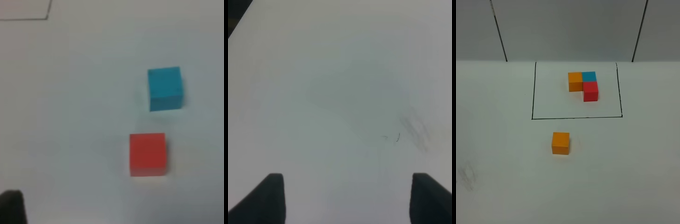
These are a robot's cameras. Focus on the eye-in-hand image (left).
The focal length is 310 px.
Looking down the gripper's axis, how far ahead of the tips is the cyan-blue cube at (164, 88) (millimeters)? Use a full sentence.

Along the gripper's pointing direction, the cyan-blue cube at (164, 88) lies ahead of the fingertips by 256 mm.

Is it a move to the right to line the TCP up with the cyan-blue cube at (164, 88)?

Yes.

